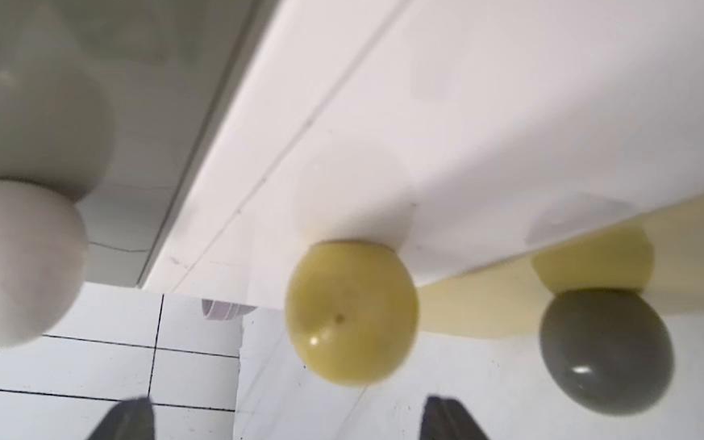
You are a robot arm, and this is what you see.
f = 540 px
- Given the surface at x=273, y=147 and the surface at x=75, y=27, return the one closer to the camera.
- the surface at x=75, y=27
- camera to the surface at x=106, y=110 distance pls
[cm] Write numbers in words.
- seven centimetres
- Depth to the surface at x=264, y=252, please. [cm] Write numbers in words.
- thirteen centimetres
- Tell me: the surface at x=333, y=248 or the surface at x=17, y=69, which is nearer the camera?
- the surface at x=17, y=69
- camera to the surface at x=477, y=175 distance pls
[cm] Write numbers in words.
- nine centimetres
